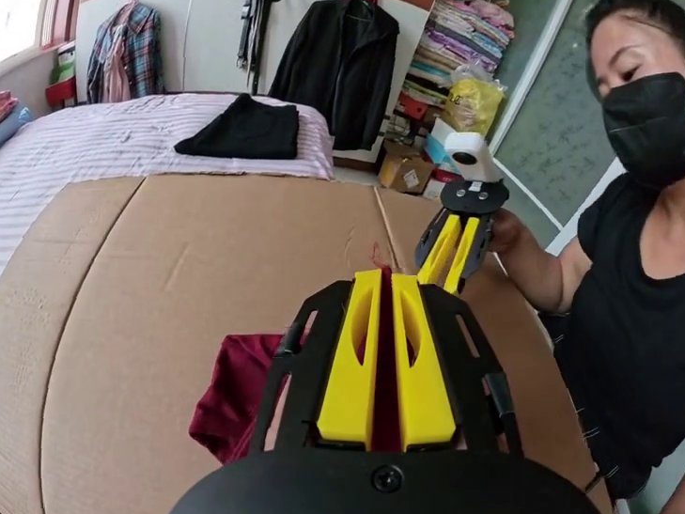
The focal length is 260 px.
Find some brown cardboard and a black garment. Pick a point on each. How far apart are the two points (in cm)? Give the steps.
Brown cardboard: pixel (404, 169), depth ≈ 237.1 cm
Black garment: pixel (338, 62), depth ≈ 163.5 cm
Difference across the image ≈ 83.9 cm
Depth difference = 237.1 − 163.5 = 73.6 cm
Straight-line distance = √(difference across the image² + depth difference²) = √(83.9² + 73.6²) = 111.6 cm
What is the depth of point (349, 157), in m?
2.50
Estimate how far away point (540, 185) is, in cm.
184.2
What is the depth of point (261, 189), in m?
0.59
